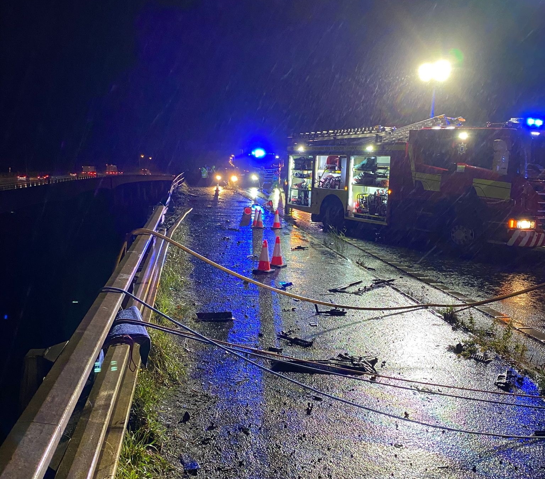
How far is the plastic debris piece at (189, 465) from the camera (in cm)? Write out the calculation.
Endpoints: (179, 457), (197, 471)
Actual size ≈ 15.6 cm
Size in the image = √((197 − 179)² + (471 − 457)²) = 23 px
Focal length ≈ 490 px
Distance = focal length × actual size ÷ size in the image = 490 × 15.6 ÷ 23 = 332.3 cm
